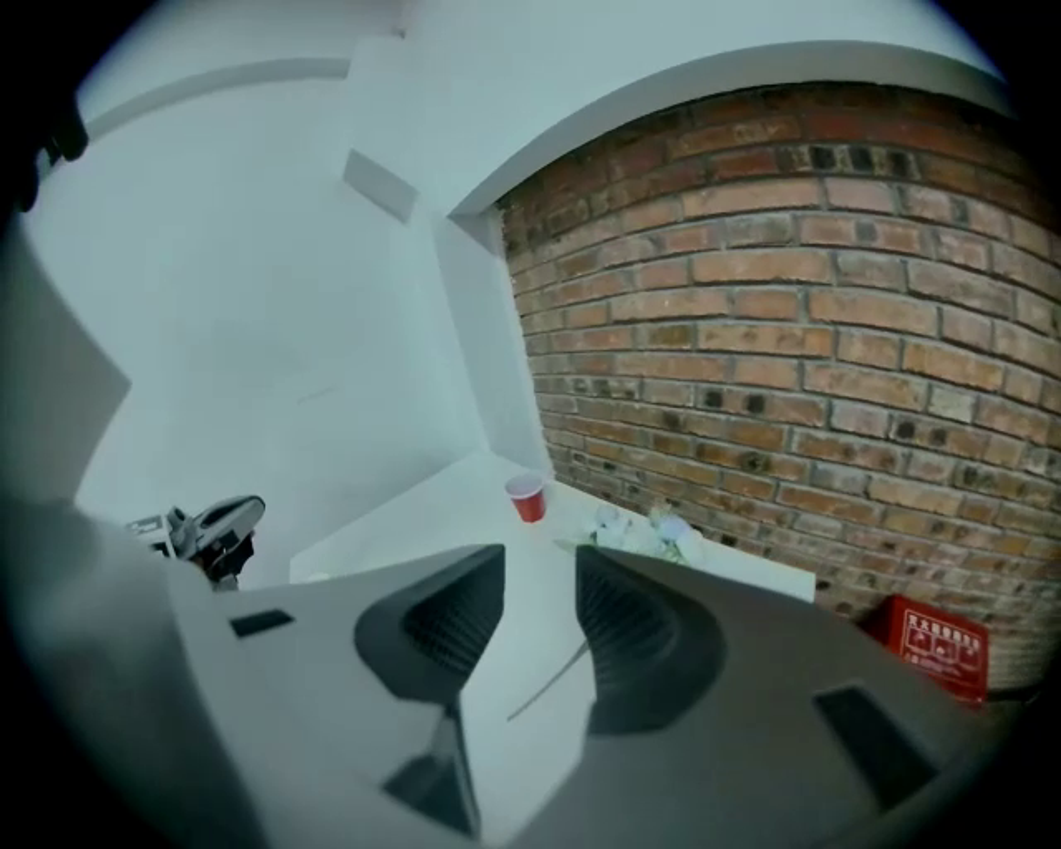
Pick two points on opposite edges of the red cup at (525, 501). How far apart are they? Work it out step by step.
True size ≈ 8.4 cm
Edge pixels: (523, 474), (527, 521)
Apparent size = √((527 - 523)² + (521 - 474)²) = 47 px
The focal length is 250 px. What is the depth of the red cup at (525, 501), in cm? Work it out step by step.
Distance = focal length × true size / apparent size = 250 × 8.4 / 47 = 44.7 cm
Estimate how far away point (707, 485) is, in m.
0.495
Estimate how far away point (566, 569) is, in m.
0.337
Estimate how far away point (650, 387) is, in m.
0.509
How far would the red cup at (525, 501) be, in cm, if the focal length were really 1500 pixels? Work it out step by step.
Distance = focal length × true size / apparent size = 1500 × 8.4 / 47 = 268.1 cm
